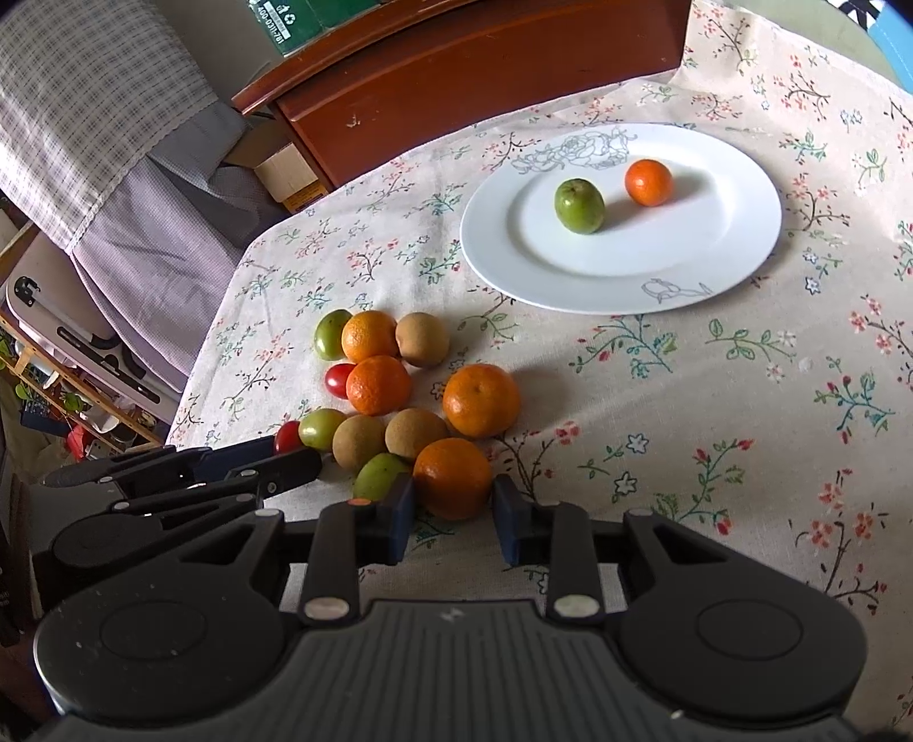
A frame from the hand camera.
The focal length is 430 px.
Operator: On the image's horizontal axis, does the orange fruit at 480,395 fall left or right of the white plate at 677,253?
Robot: left
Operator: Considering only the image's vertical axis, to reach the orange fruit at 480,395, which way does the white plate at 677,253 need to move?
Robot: down
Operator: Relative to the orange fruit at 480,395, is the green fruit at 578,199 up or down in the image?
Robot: up
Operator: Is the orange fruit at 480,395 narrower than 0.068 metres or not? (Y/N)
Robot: Y
